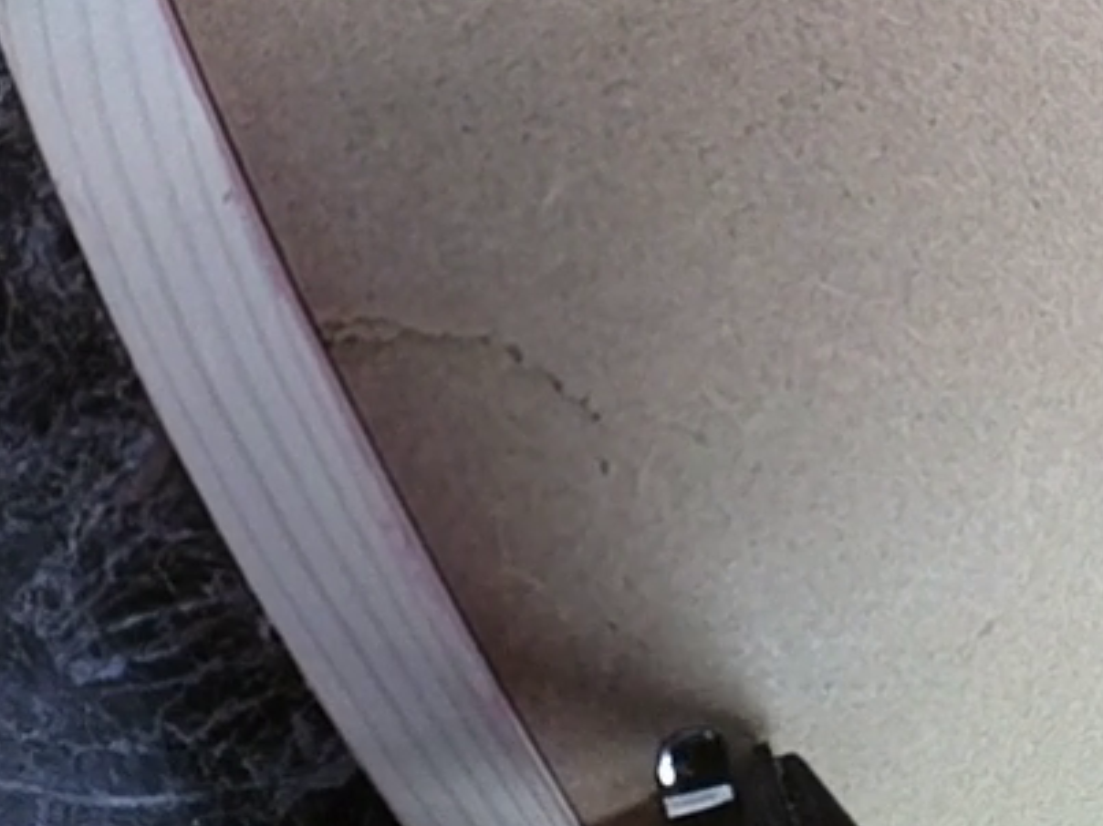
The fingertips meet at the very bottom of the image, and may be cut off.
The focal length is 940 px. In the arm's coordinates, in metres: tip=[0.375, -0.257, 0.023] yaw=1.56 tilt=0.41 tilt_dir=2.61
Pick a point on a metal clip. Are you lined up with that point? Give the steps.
Metal clip: at (696, 810)
Going straight down, the gripper lands at: (568, 780)
Error right in the image ≈ 0.015 m
Error up in the image ≈ -0.005 m
Image right, in the arm's axes = (cos(yaw), sin(yaw)) = (cos(1.56), sin(1.56)) = (0.011, 1.000)
Image up, in the arm's axes = (-sin(yaw), cos(yaw)) = (-1.000, 0.011)
Move = error right * image right + error up * image up = 0.015 * (0.011, 1.000) + (-0.005) * (-1.000, 0.011) = (0.005, 0.015) m
New position = tip + move = (0.375, -0.257) + (0.005, 0.015) = (0.380, -0.242) m
Distance to move = sqrt(0.005^2 + 0.015^2) = 0.016 m
Lined up (within 0.02 m)? 0.016 < 0.02, so yes
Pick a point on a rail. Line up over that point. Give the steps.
Rail: at (173, 250)
Going straight down, the gripper lands at: (568, 780)
Error right in the image ≈ -0.038 m
Error up in the image ≈ 0.061 m
Image right, in the arm's axes = (cos(yaw), sin(yaw)) = (cos(1.56), sin(1.56)) = (0.011, 1.000)
Image up, in the arm's axes = (-sin(yaw), cos(yaw)) = (-1.000, 0.011)
Move = error right * image right + error up * image up = -0.038 * (0.011, 1.000) + 0.061 * (-1.000, 0.011) = (-0.061, -0.037) m
New position = tip + move = (0.375, -0.257) + (-0.061, -0.037) = (0.314, -0.294) m
Distance to move = sqrt((-0.061)^2 + (-0.037)^2) = 0.071 m
Lined up already (within 0.02 m)? 0.071 >= 0.02, so no
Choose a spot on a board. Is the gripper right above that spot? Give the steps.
Board: at (852, 195)
Going straight down, the gripper lands at: (568, 780)
Error right in the image ≈ 0.032 m
Error up in the image ≈ 0.064 m
Image right, in the arm's axes = (cos(yaw), sin(yaw)) = (cos(1.56), sin(1.56)) = (0.011, 1.000)
Image up, in the arm's axes = (-sin(yaw), cos(yaw)) = (-1.000, 0.011)
Move = error right * image right + error up * image up = 0.032 * (0.011, 1.000) + 0.064 * (-1.000, 0.011) = (-0.064, 0.033) m
New position = tip + move = (0.375, -0.257) + (-0.064, 0.033) = (0.311, -0.224) m
Distance to move = sqrt((-0.064)^2 + 0.033^2) = 0.072 m
Lined up (within 0.02 m)? 0.072 >= 0.02, so no
